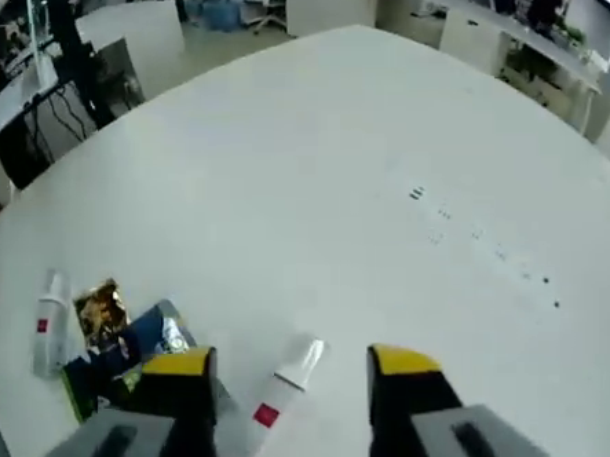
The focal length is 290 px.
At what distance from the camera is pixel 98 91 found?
498 mm

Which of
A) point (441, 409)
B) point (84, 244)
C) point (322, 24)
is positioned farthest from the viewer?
point (322, 24)

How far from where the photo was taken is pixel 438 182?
0.332 metres

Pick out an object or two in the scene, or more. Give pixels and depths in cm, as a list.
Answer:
- small white tube (280, 395): 17.6 cm

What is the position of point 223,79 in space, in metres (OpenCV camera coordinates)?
(-0.156, -0.291, 0.492)

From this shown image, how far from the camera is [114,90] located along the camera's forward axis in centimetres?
159.3

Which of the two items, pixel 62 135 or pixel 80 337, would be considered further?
pixel 62 135

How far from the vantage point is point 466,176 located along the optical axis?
0.341m

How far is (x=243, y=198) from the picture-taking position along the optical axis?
31.4 centimetres

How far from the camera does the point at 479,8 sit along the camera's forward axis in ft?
5.204

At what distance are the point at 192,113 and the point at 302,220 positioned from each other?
284 mm

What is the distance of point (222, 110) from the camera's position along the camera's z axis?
42.0 cm

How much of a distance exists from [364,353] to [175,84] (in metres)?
2.228

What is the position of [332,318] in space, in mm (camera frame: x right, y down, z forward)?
(24, 77, 239)

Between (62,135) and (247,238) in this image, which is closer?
(247,238)

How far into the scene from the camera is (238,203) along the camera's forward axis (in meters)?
0.310

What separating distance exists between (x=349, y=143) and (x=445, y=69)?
1.413 feet

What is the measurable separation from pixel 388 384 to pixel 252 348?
0.547 ft
